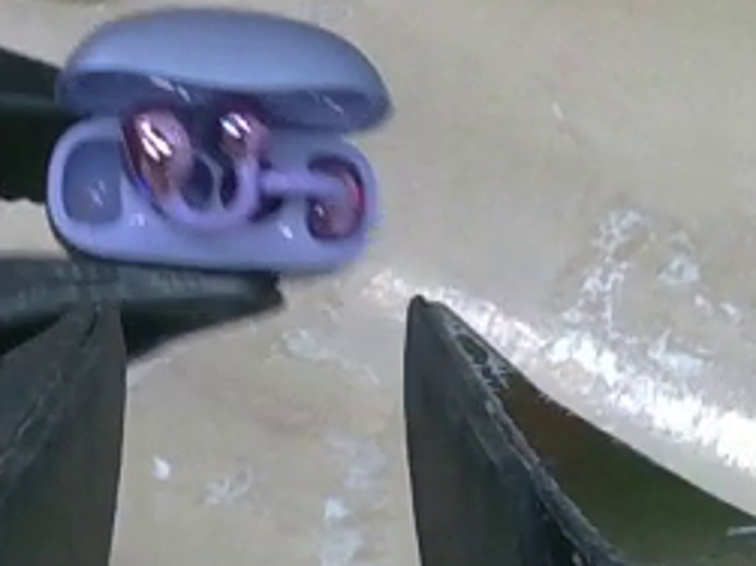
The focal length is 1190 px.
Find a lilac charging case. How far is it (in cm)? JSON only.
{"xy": [197, 61], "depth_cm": 20.7}
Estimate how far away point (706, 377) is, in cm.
50.1
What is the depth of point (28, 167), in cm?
25.1
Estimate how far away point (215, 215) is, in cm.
21.8
